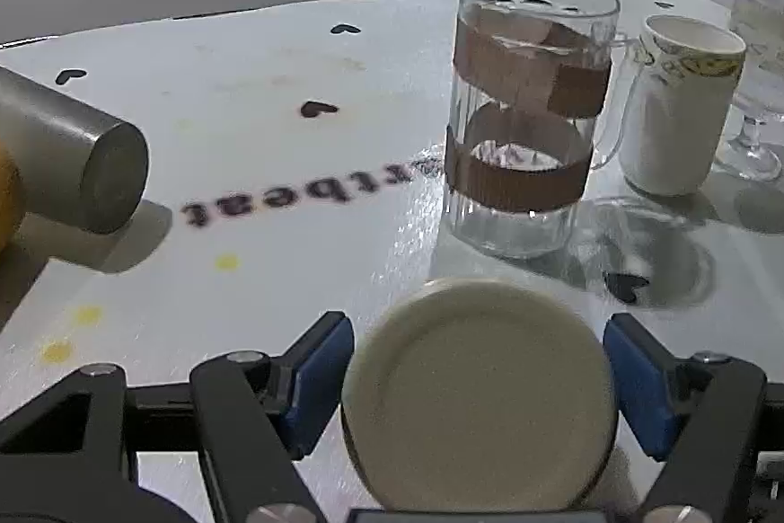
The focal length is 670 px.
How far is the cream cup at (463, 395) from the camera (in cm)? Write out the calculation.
Physical span ≈ 5.0 cm
Endpoints: (341, 395), (614, 395)
Apparent span = 614 - 341 = 273 px
Depth = focal length · physical span / apparent span = 670 · 5.0 / 273 = 12.3 cm
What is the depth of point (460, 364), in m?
0.12
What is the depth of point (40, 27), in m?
0.98
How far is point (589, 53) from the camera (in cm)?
28.5
